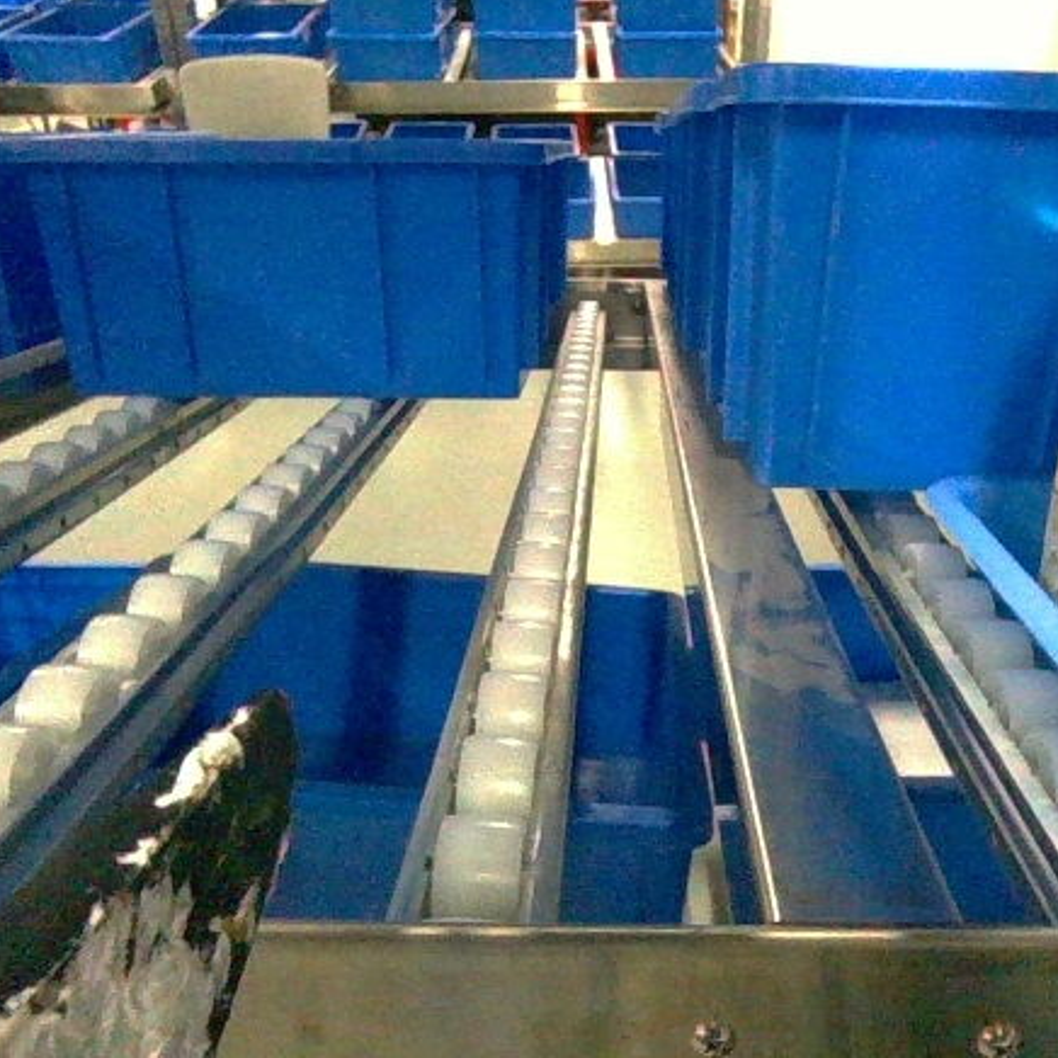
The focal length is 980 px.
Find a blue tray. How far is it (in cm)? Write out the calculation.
Position in the image: (954, 214)
Opposite edges: (1009, 473), (1022, 73)
Size in the image = sqrt((1022 - 1009)**2 + (473 - 73)**2) = 400 px
Real size ~ 16.2 cm
Distance = focal length * real size / size in the image = 980 * 16.2 / 400 = 39.7 cm
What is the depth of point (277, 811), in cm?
9.5
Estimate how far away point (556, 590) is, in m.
0.400
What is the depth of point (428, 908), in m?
0.240
